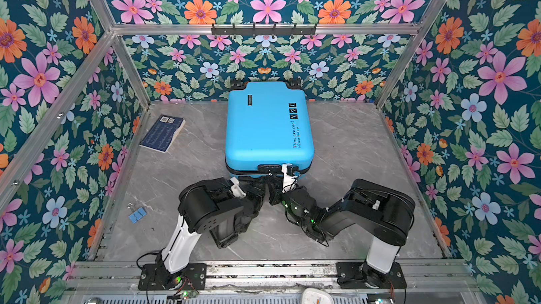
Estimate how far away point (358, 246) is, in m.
0.812
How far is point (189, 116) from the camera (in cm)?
116.7
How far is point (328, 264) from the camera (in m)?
0.783
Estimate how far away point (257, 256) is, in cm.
79.3
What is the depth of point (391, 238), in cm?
47.2
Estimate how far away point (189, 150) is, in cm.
105.0
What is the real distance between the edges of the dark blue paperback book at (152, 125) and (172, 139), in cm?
13.0
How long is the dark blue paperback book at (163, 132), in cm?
18.6
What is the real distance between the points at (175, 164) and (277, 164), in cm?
44.6
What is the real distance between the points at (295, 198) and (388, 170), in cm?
52.0
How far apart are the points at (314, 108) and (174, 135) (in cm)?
66.7
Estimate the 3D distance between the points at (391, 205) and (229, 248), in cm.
53.0
